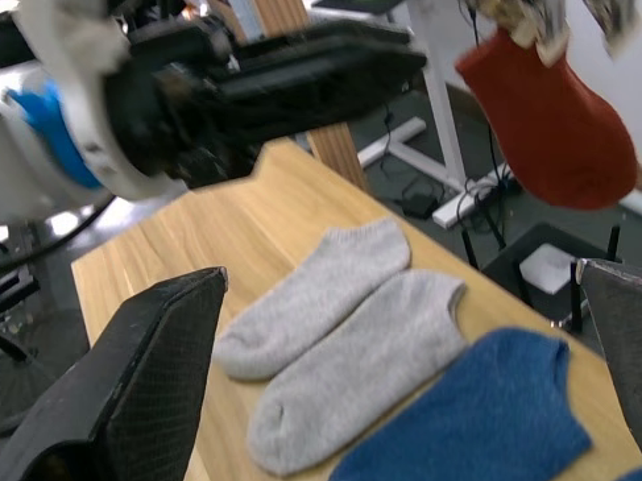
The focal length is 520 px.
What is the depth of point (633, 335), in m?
0.086
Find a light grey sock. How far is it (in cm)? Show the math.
Location: (402, 335)
Edges: (256, 460), (462, 284)
Apparent size = √((462 − 256)² + (460 − 284)²) = 271 px
Physical size ≈ 18.8 cm
Depth = focal length × physical size / apparent size = 520 × 18.8 / 271 = 36.1 cm
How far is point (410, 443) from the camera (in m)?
0.307
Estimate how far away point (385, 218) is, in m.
0.469
